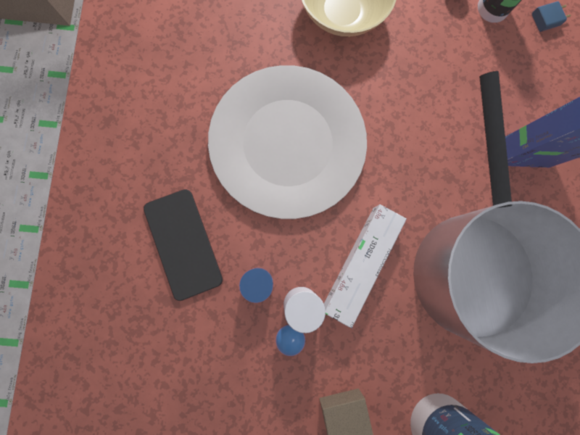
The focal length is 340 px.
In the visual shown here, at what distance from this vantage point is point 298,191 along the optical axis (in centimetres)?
53.4

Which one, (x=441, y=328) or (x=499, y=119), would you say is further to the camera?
(x=441, y=328)

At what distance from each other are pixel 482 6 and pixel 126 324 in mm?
785

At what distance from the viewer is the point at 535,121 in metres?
0.470

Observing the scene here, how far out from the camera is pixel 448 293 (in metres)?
0.421

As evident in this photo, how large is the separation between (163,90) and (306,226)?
0.324 metres

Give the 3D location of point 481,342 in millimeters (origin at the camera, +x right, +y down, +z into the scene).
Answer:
(233, 153, 411)

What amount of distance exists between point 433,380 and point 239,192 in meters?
0.413

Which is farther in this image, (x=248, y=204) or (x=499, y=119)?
(x=248, y=204)

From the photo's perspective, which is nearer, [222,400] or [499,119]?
[499,119]

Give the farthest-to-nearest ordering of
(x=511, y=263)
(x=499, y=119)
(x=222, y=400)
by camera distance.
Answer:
(x=511, y=263) → (x=222, y=400) → (x=499, y=119)

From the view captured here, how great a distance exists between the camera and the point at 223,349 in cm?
50.8

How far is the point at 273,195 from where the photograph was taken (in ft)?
1.738

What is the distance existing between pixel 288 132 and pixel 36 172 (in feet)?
3.967

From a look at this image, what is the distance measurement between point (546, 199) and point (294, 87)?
17.88 inches

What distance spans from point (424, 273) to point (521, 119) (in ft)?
1.072

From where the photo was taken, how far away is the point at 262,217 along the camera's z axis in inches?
21.05

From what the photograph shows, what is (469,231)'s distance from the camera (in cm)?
54.1

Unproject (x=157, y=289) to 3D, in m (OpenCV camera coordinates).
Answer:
(-0.202, 0.110, 0.515)

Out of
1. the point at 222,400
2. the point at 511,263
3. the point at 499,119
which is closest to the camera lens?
the point at 499,119

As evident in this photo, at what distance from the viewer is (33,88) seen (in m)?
1.321

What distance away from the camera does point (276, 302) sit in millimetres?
520

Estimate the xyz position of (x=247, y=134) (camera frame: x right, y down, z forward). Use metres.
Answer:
(-0.069, -0.134, 0.546)
